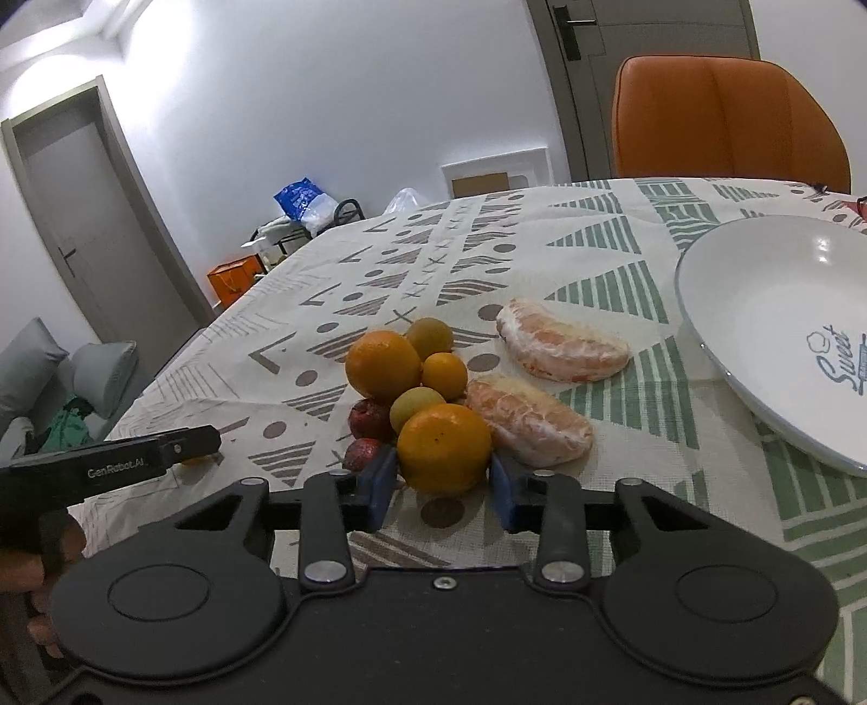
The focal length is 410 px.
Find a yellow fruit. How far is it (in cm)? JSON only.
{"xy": [444, 446], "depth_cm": 13.2}
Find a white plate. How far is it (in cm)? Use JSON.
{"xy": [772, 292], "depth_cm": 18.2}
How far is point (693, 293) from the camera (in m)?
0.167
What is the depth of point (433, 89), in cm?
138.8
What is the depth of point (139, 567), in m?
0.046
